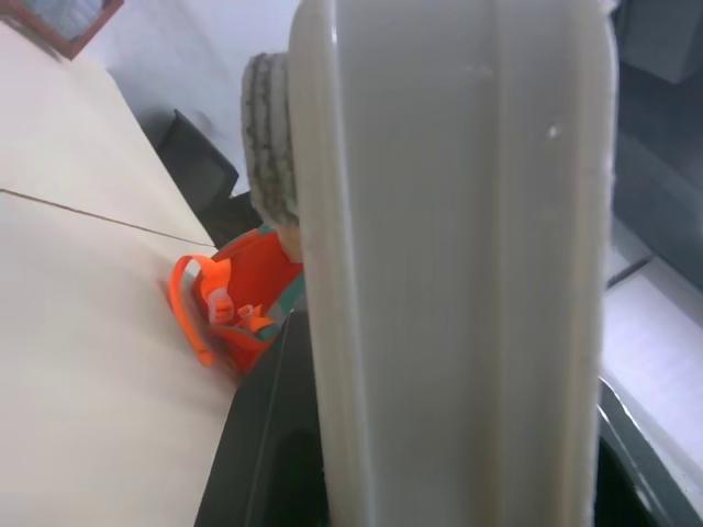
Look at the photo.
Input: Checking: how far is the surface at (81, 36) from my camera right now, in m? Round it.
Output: 0.57 m, roughly.
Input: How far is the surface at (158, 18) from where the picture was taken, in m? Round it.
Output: Estimated at 0.78 m.
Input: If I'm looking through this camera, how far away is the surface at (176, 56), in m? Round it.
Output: Maybe 0.84 m.
